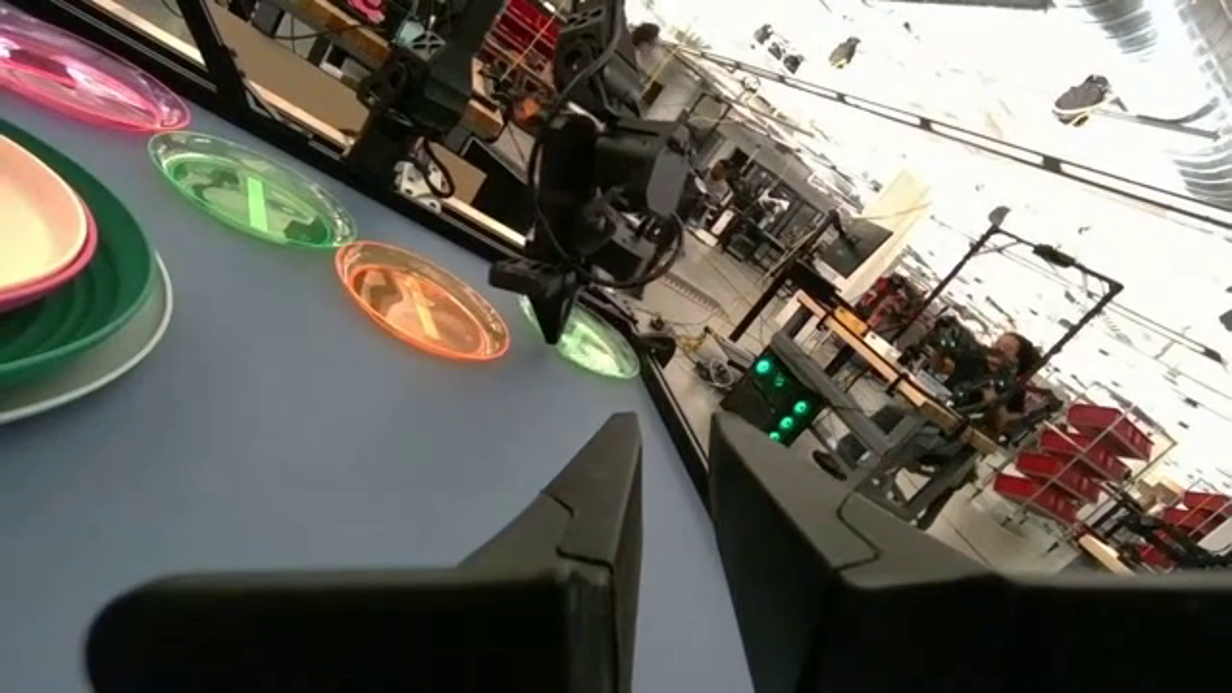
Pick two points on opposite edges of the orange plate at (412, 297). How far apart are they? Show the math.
True span ≈ 16.9 cm
Edges: (335, 261), (508, 347)
Apparent span = sqrt((508 - 335)^2 + (347 - 261)^2) = 193 px
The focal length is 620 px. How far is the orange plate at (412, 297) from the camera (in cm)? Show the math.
Distance = focal length * true span / apparent span = 620 * 16.9 / 193 = 54.3 cm
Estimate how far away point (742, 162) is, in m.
5.181
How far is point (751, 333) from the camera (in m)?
4.427
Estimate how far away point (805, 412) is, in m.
3.440
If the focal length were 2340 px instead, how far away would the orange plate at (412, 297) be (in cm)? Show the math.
Distance = focal length * true span / apparent span = 2340 * 16.9 / 193 = 204.9 cm
